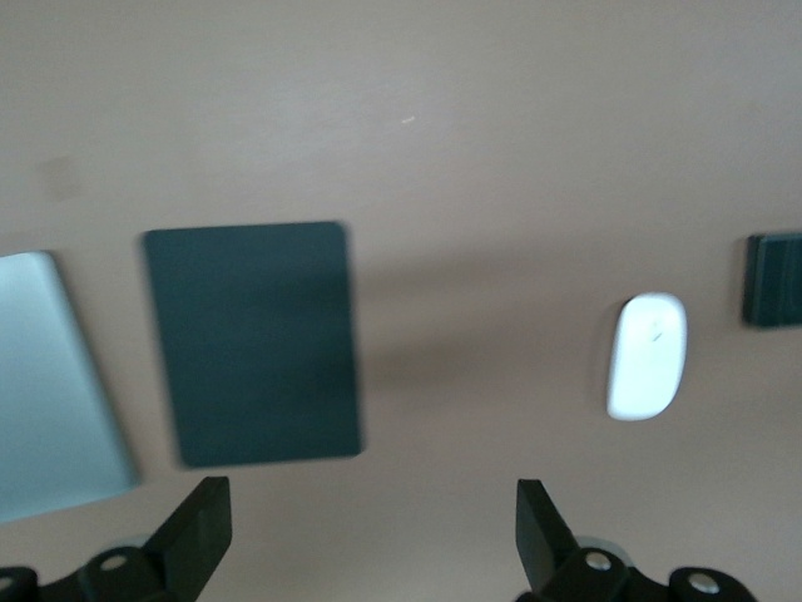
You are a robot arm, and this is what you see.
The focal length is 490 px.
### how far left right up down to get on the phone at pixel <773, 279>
33.1 cm right / 6.3 cm up.

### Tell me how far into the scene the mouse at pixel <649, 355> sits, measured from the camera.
42.0 cm.

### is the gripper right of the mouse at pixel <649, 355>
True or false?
False.

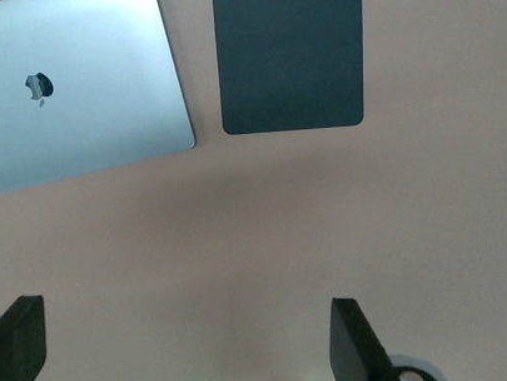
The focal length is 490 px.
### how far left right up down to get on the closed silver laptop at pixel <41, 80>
18.9 cm left / 7.9 cm up.

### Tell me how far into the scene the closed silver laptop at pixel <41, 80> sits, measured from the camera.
54.2 cm.

